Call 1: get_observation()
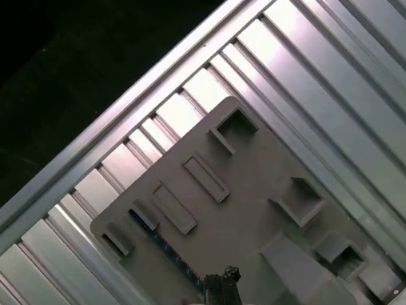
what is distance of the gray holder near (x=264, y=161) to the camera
34cm
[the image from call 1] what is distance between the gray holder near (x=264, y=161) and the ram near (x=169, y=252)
13cm
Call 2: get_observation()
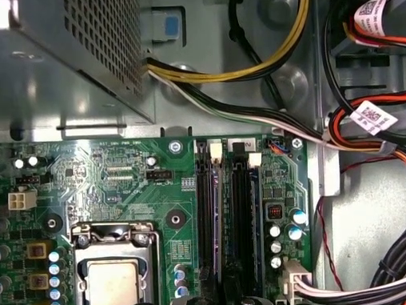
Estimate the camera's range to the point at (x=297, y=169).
19cm
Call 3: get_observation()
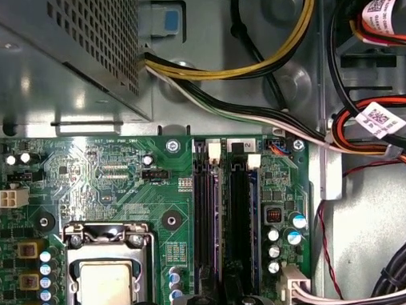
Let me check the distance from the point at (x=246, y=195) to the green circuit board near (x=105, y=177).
8cm
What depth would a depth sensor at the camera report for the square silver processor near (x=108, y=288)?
18cm
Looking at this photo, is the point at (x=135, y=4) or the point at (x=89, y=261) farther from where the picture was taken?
The point at (x=89, y=261)
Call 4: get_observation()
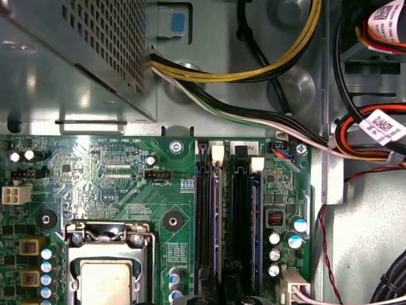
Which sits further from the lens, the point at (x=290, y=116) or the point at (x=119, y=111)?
The point at (x=290, y=116)
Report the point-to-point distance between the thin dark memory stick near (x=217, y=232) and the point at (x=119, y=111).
8cm
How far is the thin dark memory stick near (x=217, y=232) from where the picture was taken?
17cm
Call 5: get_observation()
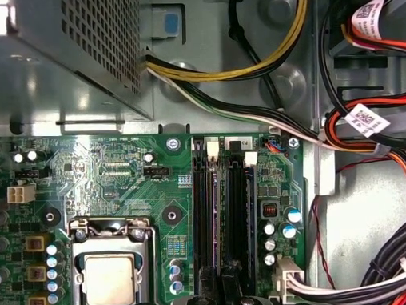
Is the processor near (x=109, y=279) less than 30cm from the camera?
Yes
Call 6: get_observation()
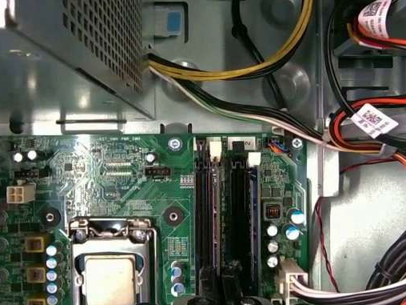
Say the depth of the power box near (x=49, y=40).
6cm
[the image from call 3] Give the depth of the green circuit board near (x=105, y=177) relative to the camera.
18cm
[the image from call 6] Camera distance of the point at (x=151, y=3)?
19cm
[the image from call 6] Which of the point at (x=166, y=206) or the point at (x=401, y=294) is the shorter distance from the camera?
The point at (x=401, y=294)
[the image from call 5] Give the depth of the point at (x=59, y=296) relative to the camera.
19cm
